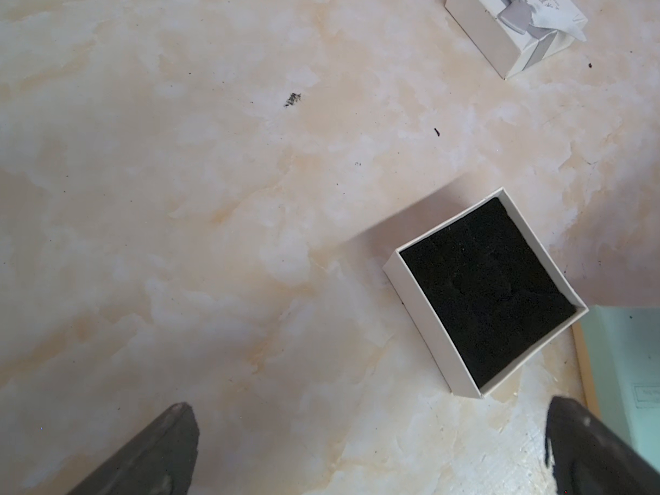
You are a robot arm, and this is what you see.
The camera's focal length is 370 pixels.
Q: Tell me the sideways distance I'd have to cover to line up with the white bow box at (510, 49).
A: 101 mm right.
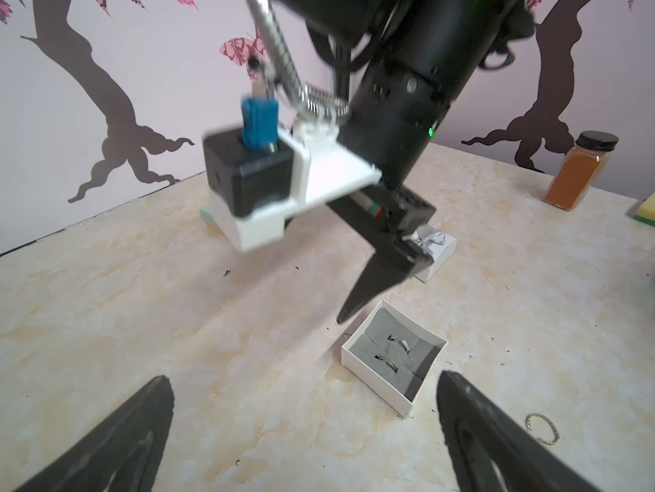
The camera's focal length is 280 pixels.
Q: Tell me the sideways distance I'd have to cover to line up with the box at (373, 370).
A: 68 mm right.
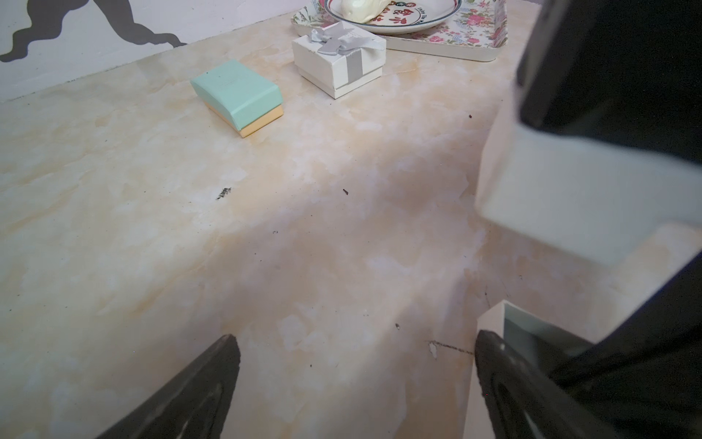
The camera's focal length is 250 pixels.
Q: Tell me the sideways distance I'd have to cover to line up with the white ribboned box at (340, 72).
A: 14 mm left.
